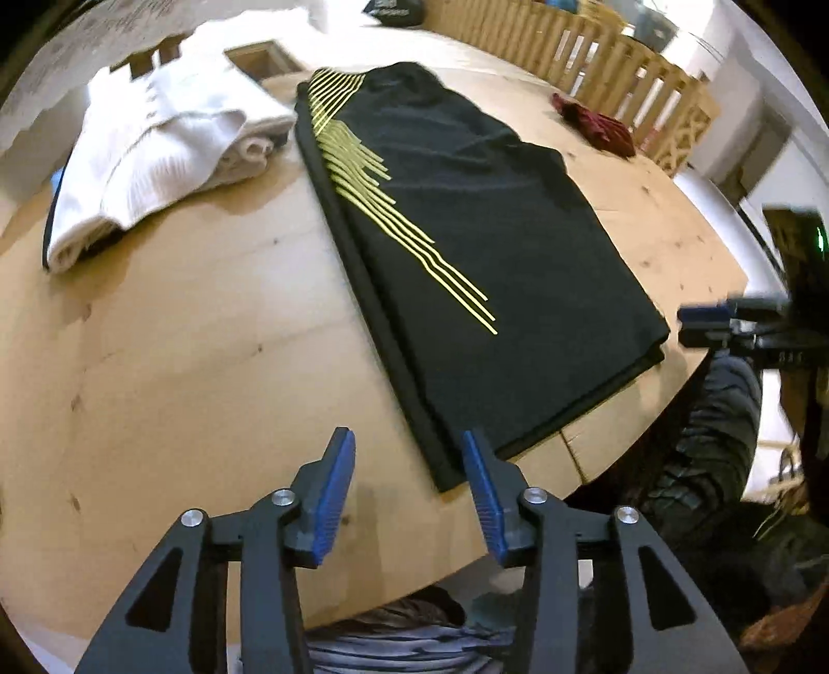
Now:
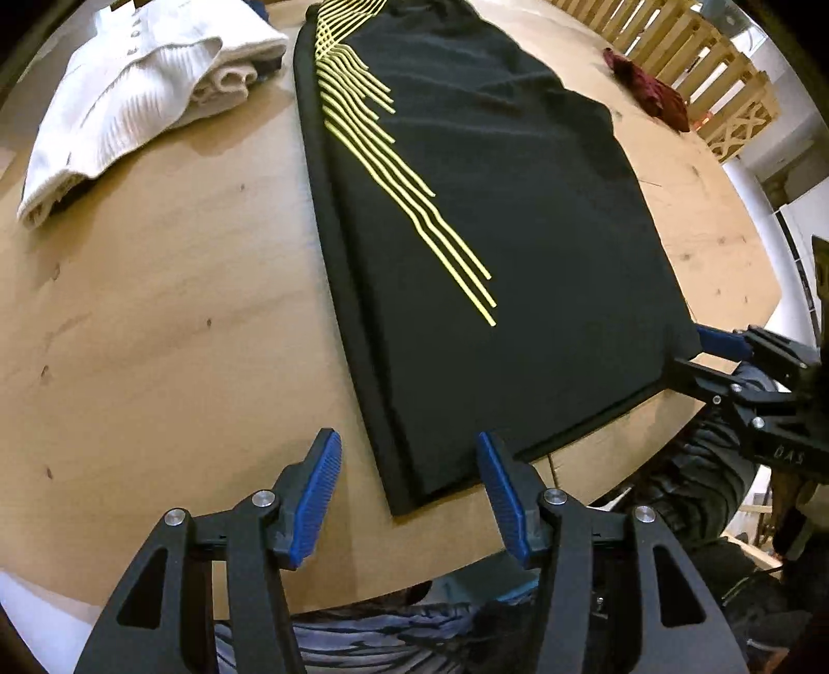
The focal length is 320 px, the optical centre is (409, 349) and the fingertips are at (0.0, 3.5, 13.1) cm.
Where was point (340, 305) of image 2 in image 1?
[374, 329]
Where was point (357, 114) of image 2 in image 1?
[361, 181]
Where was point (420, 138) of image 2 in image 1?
[415, 197]
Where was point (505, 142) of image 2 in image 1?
[482, 193]
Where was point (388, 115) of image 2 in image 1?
[386, 181]
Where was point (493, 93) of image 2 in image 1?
[466, 155]
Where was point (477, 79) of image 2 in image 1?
[451, 143]
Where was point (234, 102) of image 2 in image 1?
[255, 171]
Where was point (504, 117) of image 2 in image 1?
[477, 173]
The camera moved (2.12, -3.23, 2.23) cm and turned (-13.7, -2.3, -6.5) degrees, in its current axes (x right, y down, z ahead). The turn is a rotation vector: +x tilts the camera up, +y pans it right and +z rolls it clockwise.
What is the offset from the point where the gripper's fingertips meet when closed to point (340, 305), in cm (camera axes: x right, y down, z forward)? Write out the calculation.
Match in image 1: (374, 329)
Lens distortion: small
Corrected for the turn = (374, 329) rotated by (13.7, 2.3, 6.5) degrees = (393, 246)
Parallax in y = 246 - 305 = -59 px
Pixels from centre = 246 - 349 = -103 px
Depth = (focal length * move down - pixels from centre * move ahead) / parallax = (320 * (-3.23) - (-103) * 2.23) / (-59) = (-1033.6 - (-229.69)) / (-59) = -803.91 / (-59) = 13.6 cm
Right of the camera = (x - centre x) * depth / focal length = (340 - 409) * 13.6 / 320 = -2.9 cm
Down from the camera = (y - centre y) * depth / focal length = (305 - 349) * 13.6 / 320 = -1.9 cm
From the fingertips = (right, down, depth) - fingertips = (-2.9, -1.9, 13.6) - (0.0, 3.5, 13.1) = (-2.9, -5.4, 0.5) cm
Between the fingers? no
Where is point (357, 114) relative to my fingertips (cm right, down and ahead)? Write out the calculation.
Match in image 1: (361, 181)
Lens distortion: too large to triangulate
Depth: about 15.7 cm
Right of the camera: about -3.2 cm
Down from the camera: about -14.5 cm
From the fingertips = (right, down, depth) - fingertips = (-3.2, -14.5, 15.7) - (0.0, 3.5, 13.1) = (-3.2, -18.0, 2.6) cm
Between the fingers? no
